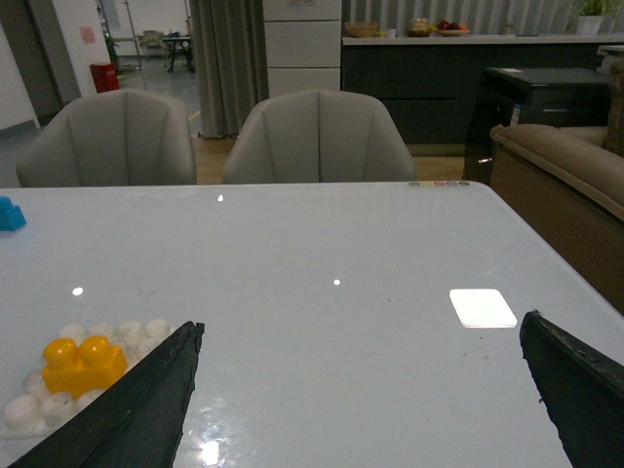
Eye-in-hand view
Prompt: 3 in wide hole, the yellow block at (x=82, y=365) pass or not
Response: yep

